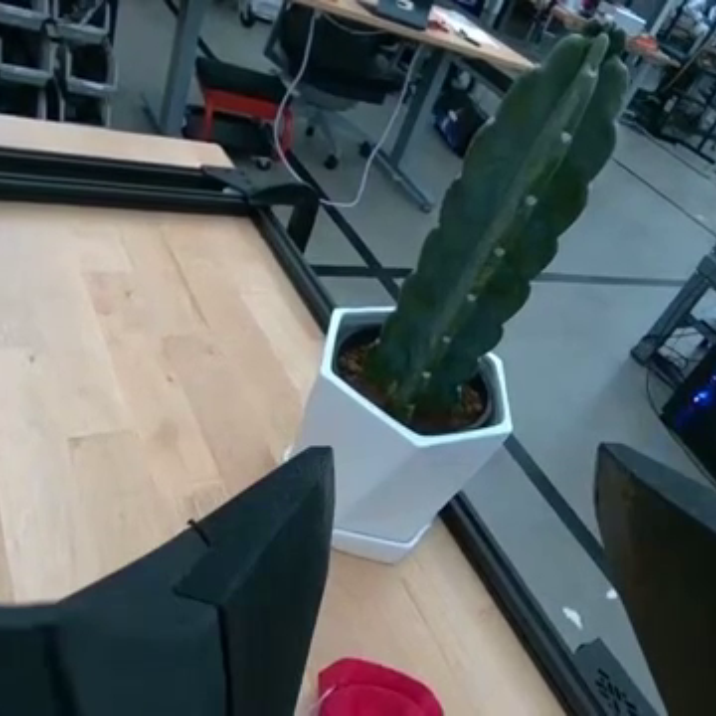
Question: Should a person facing the camera turn left to look at the green cactus?
(A) no (B) yes
Answer: B

Question: Imagine wiping the image blank with a sideways stroke beginning at the left border. Does the green cactus vanish ahead of the centre point?
(A) no (B) yes
Answer: A

